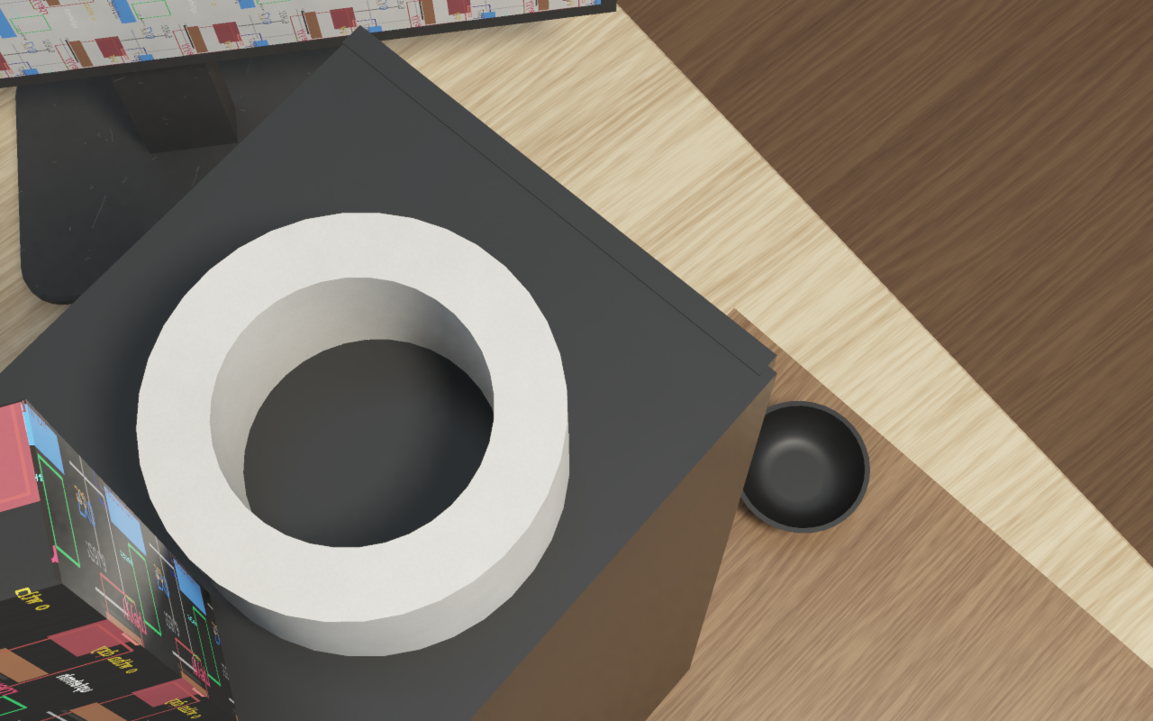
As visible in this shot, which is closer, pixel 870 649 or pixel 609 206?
pixel 870 649

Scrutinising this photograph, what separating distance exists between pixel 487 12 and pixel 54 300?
0.321m

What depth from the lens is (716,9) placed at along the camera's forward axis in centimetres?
218.2

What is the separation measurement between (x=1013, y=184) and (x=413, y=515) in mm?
1708

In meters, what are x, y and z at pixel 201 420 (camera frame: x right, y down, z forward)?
(-0.100, 0.016, 0.467)

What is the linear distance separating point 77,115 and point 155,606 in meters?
0.753

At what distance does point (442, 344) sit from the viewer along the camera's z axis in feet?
1.684

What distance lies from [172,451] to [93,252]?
63.9 centimetres

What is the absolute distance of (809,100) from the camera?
2.138 m

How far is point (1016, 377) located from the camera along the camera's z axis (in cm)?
201.4

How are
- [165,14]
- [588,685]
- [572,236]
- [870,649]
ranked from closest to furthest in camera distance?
[572,236] → [588,685] → [165,14] → [870,649]

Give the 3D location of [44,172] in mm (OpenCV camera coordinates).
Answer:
(-330, -116, 1088)

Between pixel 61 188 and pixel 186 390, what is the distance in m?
0.660

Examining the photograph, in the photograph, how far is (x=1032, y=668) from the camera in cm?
98.8

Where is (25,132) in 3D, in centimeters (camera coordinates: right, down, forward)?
(-34.4, -14.3, 109.7)

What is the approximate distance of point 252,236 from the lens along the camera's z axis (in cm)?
53.8

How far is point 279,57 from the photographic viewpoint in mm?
1114

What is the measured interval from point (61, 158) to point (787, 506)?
19.51 inches

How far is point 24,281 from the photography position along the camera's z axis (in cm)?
106.5

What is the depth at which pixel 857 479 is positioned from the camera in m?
1.007

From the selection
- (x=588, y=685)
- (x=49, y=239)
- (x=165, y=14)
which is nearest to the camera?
(x=588, y=685)

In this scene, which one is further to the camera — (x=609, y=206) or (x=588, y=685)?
(x=609, y=206)
